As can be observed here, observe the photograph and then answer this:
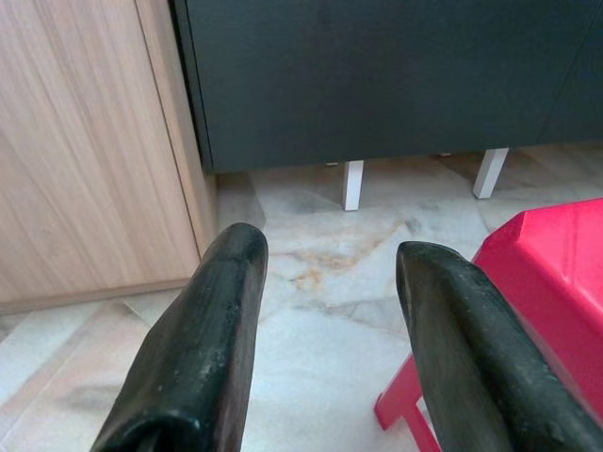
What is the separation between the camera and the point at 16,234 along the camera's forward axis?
2.023 ft

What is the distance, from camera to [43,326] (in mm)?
761

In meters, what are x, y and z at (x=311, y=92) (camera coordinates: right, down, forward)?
(0.011, -0.251, 0.731)

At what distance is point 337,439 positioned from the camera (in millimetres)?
615

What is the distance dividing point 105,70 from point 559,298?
0.55m

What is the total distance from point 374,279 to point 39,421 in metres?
0.67

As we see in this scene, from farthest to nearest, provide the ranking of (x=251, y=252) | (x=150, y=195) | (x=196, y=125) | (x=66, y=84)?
(x=196, y=125)
(x=150, y=195)
(x=66, y=84)
(x=251, y=252)

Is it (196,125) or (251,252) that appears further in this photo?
(196,125)

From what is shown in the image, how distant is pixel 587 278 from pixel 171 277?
0.65m

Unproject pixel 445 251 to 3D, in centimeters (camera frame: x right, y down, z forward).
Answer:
(3.1, 0.6, 8.6)

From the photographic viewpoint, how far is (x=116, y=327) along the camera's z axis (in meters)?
0.76

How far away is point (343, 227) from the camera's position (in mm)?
1013

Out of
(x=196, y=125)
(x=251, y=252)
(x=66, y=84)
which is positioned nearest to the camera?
(x=251, y=252)

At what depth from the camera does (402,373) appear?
0.55m

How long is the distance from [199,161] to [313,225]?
0.38 m

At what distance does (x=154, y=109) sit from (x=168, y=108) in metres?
0.02

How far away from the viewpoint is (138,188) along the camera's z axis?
0.60 meters

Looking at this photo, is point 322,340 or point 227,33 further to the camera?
point 322,340

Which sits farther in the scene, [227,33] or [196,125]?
[196,125]

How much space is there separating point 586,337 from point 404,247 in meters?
0.25

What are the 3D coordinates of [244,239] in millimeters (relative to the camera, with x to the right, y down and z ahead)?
(-15, 3, 92)

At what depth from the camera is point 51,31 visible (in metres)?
0.45

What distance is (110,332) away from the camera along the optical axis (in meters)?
0.76
